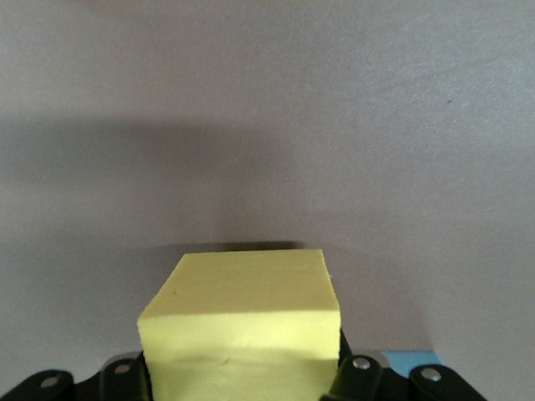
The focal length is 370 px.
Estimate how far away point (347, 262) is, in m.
0.185
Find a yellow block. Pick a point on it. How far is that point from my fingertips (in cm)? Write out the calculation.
Where the fingertips would meet: pixel (251, 327), depth ≈ 16.4 cm
Yellow block: pixel (238, 330), depth ≈ 10.8 cm
Ahead = object depth - fingertip depth = 10.8 - 16.4 = -5.6 cm
Right of the fingertips ≈ 0.0 cm
Down from the fingertips ≈ -2.0 cm
Total distance = √(ahead² + right² + down²) = √((-5.6)² + 0.0² + (-2.0)²) = 5.9 cm
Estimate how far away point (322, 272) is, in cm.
13.6
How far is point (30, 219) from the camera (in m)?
0.185
